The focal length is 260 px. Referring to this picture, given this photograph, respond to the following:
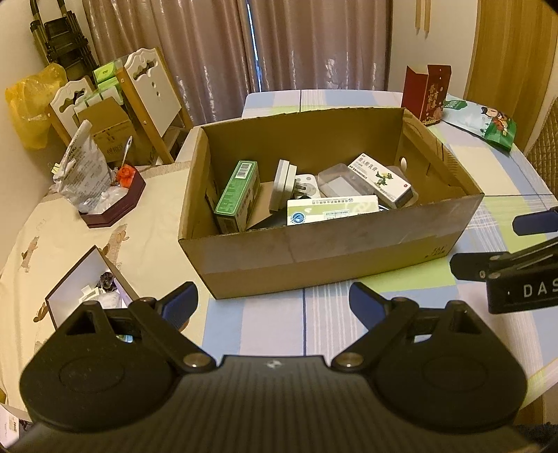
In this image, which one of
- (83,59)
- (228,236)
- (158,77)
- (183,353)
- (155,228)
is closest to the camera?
(183,353)

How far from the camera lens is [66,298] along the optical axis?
0.55 meters

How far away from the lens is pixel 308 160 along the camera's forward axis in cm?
41.9

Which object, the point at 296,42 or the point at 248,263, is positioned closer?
the point at 248,263

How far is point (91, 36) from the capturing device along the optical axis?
3.500 feet

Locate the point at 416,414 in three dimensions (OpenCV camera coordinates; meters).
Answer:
(0.029, 0.040, 0.037)

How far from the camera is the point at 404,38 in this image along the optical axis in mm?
971

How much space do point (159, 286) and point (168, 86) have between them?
3.107 ft

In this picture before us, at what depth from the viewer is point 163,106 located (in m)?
1.00

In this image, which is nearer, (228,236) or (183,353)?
(183,353)

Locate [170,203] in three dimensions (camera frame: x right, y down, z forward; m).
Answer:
(-0.351, -0.063, 0.830)

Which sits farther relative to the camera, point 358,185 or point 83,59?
point 83,59

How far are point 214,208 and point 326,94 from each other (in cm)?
52.0

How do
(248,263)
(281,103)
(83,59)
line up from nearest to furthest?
(248,263), (281,103), (83,59)

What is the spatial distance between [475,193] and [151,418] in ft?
1.09

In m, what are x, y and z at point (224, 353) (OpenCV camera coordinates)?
(-0.058, 0.149, 0.266)

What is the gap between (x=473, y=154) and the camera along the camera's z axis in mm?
464

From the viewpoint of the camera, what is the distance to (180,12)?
104.3cm

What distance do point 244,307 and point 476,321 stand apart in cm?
26.9

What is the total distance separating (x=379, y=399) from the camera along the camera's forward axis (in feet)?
0.15

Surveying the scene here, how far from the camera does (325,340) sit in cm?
26.7

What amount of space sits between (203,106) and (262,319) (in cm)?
158.3

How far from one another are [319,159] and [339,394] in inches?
15.84
